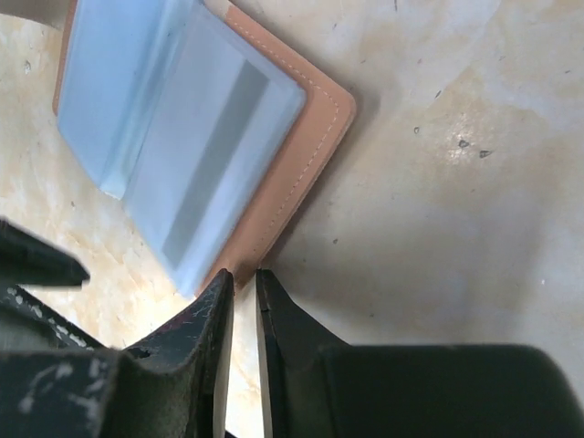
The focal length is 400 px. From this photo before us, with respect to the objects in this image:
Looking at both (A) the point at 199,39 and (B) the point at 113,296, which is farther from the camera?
(B) the point at 113,296

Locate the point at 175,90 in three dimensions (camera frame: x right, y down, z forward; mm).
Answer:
(-44, -49, 146)

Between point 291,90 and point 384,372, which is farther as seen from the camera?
point 291,90

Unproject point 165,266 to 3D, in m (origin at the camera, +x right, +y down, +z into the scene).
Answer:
(-0.054, 0.020, 0.164)

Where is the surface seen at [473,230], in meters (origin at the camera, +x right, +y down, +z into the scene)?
(0.048, 0.003, 0.110)

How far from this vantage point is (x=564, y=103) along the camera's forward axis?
0.094 metres

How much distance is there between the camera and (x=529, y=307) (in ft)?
0.348

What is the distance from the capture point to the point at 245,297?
0.160m

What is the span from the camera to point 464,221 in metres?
0.110

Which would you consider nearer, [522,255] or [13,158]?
[522,255]

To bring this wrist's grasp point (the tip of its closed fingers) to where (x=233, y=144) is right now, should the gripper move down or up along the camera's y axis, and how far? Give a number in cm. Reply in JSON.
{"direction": "up", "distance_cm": 4.7}

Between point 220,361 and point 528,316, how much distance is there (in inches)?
3.14

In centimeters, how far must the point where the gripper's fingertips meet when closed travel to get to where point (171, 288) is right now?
6.0

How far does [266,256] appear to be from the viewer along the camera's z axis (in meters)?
0.150

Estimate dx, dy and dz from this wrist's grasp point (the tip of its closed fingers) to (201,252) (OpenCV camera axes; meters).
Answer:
(-0.018, -0.009, 0.001)

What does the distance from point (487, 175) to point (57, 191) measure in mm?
236

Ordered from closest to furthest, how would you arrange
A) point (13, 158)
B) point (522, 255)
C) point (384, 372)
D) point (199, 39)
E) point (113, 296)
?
point (384, 372) → point (522, 255) → point (199, 39) → point (113, 296) → point (13, 158)

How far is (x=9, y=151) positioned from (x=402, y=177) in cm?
27.7

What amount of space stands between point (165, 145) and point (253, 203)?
1.88 inches

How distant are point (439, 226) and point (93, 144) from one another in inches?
5.97

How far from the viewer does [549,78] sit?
0.095 metres

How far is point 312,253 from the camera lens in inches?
5.48

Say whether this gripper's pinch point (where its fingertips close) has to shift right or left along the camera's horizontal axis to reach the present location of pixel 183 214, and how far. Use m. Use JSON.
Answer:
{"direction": "left", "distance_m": 0.025}

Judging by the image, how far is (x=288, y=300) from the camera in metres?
0.109

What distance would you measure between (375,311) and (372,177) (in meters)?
0.043

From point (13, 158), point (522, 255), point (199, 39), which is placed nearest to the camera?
point (522, 255)

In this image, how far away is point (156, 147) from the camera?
0.157 m
